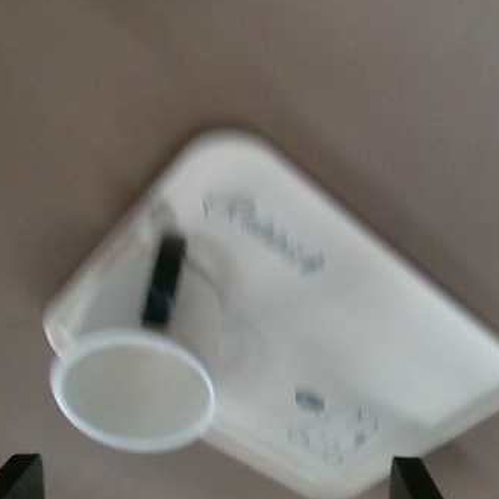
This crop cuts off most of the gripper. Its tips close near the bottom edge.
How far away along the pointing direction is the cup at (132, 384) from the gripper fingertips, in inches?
8.4 in
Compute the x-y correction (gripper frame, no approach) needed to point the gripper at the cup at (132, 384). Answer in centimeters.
Left 6.8 cm, down 3.3 cm
